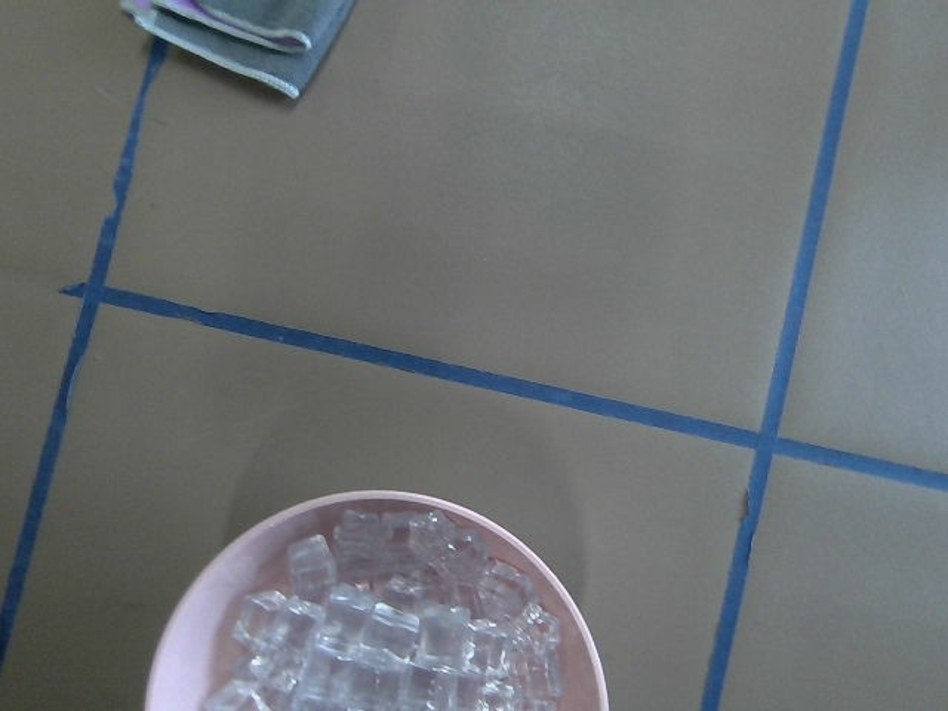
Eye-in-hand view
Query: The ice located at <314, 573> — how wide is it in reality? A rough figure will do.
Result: about 2 cm
